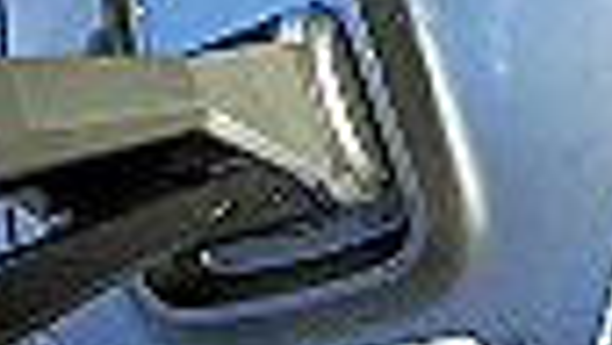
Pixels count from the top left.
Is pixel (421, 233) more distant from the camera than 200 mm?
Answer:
Yes
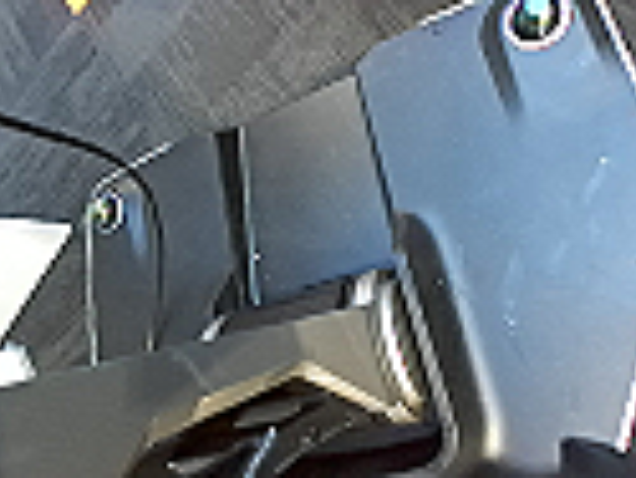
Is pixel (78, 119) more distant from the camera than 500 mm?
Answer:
Yes
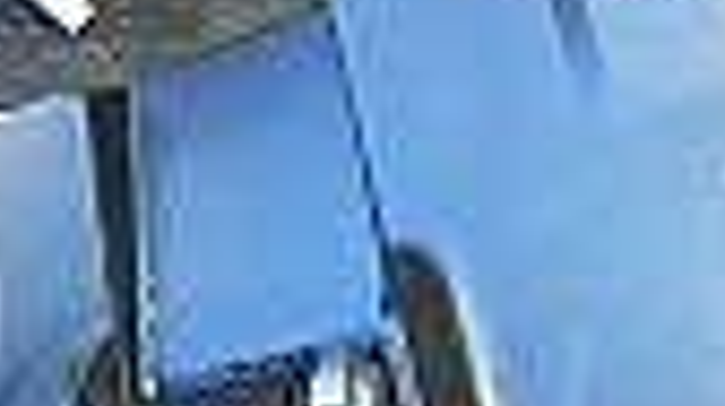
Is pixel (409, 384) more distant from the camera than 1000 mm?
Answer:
No
